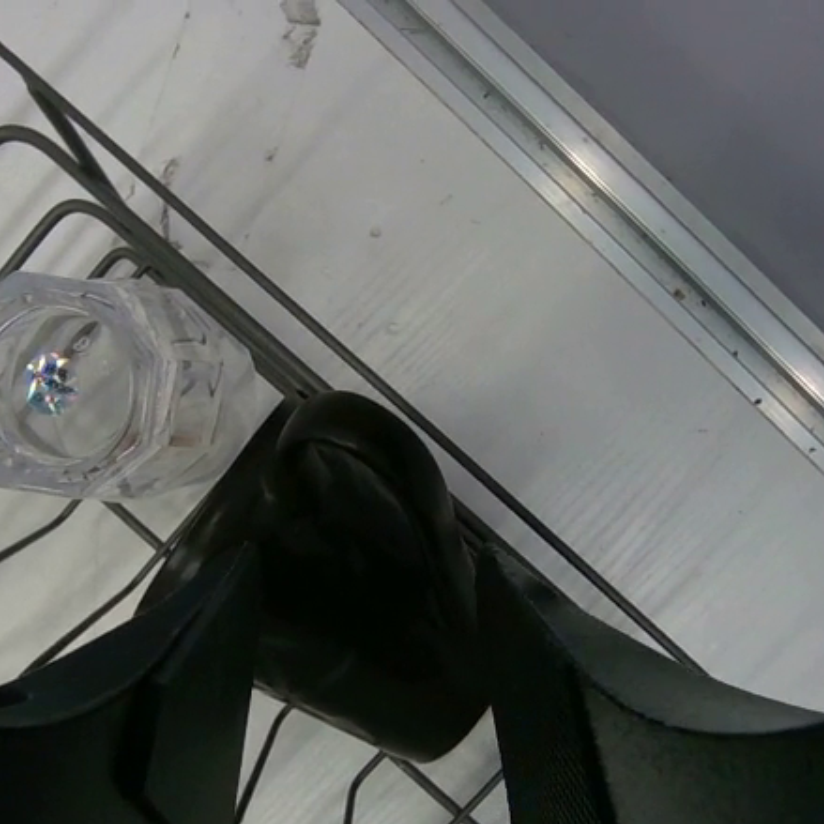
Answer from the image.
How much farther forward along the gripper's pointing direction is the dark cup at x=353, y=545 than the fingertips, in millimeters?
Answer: Roughly 7 mm
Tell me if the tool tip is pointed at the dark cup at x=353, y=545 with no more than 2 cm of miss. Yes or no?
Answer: Yes
